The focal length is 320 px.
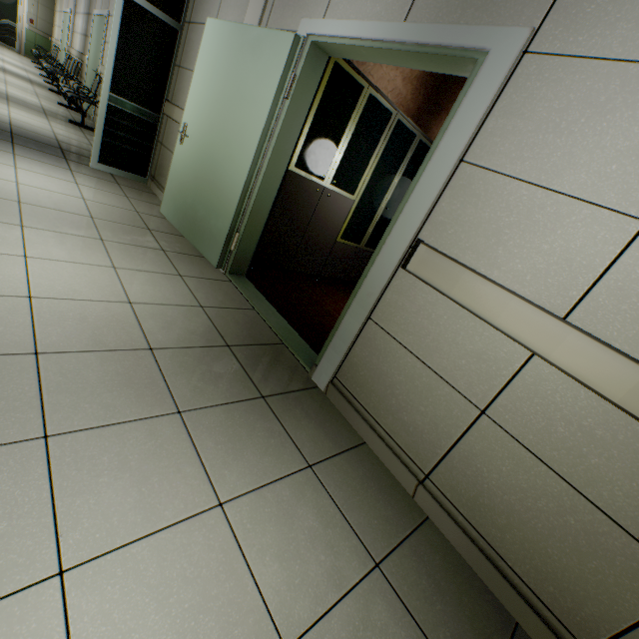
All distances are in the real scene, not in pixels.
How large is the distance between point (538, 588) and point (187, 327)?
2299 mm

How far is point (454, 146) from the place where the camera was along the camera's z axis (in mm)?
1646

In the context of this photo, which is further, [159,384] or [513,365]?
[159,384]

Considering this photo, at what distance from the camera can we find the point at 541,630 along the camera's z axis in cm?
135

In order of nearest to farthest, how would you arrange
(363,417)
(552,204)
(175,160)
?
(552,204) < (363,417) < (175,160)

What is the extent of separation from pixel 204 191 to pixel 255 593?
130 inches

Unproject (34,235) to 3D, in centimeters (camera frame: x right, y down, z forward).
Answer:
(-209, -62, 234)

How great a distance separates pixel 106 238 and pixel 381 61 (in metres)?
2.59

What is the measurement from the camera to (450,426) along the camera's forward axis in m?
1.65

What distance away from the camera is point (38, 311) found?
68.1 inches

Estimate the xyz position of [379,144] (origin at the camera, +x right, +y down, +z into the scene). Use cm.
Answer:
(70, -204, 371)

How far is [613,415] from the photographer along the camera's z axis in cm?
122

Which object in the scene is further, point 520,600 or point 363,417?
point 363,417

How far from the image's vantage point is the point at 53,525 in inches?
39.3

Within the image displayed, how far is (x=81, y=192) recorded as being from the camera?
3438 mm

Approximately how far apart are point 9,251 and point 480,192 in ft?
9.30

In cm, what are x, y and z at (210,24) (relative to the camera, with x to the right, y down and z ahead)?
(-107, -289, 313)

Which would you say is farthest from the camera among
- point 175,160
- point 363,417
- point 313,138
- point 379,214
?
point 379,214

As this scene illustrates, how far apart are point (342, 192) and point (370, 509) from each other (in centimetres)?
331

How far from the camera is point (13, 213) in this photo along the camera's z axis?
8.10 feet

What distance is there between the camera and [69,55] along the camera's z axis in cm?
1020

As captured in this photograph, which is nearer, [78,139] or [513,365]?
[513,365]

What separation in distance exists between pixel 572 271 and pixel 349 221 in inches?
122
